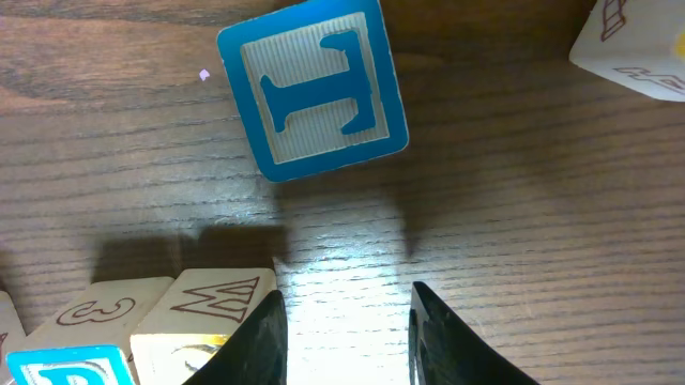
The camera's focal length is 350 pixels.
From the camera's spot, on which side of the block at x=307, y=58 should I tell someone to look for the wooden cube at x=99, y=320, left or right?
[a] left
[b] right
[a] left
If the wrist camera rolled 180 degrees about its lens axis, on which side of the wooden cube at x=99, y=320 would the block at x=307, y=58 appear, right or left?
[a] left
[b] right
[a] left
Viewed upside down, would the wooden cube at x=99, y=320 look lower in the photo than the block at x=307, y=58?
[a] yes
[b] no
[b] no
